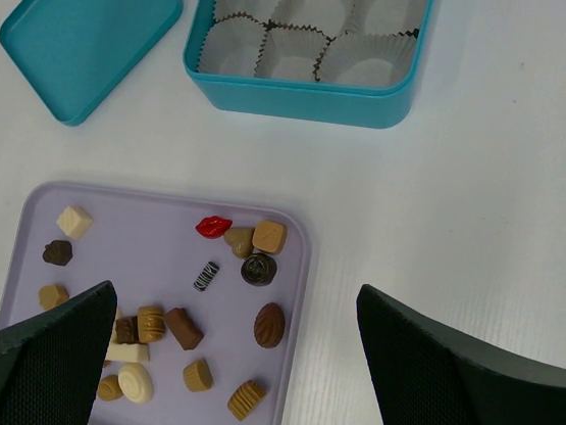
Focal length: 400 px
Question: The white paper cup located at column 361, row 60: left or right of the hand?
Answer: That's right.

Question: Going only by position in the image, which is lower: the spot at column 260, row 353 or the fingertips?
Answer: The spot at column 260, row 353 is lower in the image.

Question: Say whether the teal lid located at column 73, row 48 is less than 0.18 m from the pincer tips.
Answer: Nope.

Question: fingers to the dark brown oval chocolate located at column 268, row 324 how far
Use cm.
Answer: Roughly 17.8 cm.

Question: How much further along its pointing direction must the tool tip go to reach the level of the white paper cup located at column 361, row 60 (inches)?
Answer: About 10.0 in along the axis.

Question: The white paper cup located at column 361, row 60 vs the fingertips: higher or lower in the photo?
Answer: In the photo, the white paper cup located at column 361, row 60 appears higher than the fingertips.

